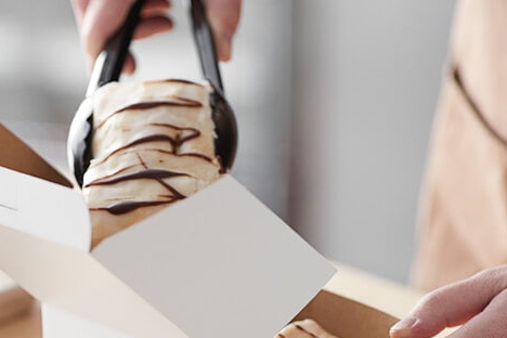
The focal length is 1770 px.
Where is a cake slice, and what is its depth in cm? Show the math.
Pixel: (147, 150)
Edge pixels: (93, 245), (191, 82)
Size in pixels = sqrt((191 - 93)**2 + (245 - 82)**2) = 190 px
Actual size ~ 10.2 cm
Distance from the camera = focal length * actual size / size in pixels = 1770 * 10.2 / 190 = 95.0 cm
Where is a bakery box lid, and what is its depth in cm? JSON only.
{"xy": [135, 269], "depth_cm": 85.1}
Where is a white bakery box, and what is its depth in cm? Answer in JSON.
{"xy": [164, 322], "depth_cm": 88.3}
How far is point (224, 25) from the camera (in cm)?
122.7
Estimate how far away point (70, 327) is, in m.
0.99
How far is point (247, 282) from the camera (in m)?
0.89
